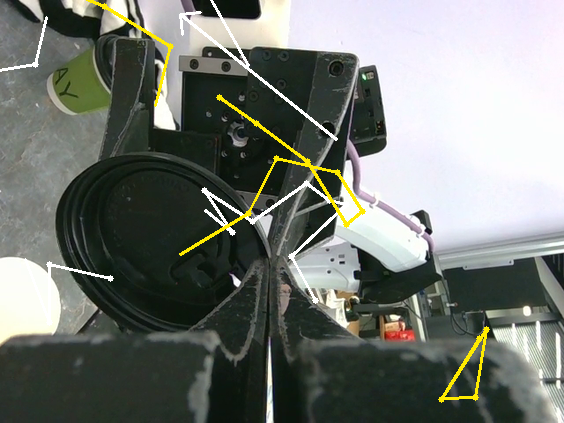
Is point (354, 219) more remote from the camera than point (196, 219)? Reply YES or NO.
YES
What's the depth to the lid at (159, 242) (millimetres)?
I'd say 162 mm.
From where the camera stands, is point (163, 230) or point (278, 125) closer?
Point (163, 230) is closer.
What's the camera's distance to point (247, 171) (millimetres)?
The camera is 248 mm from point (247, 171).
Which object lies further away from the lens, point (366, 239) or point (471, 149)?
I'd go with point (471, 149).
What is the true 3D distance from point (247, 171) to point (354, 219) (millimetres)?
It's about 200 mm.
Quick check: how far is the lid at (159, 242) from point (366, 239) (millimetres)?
roughly 317 mm
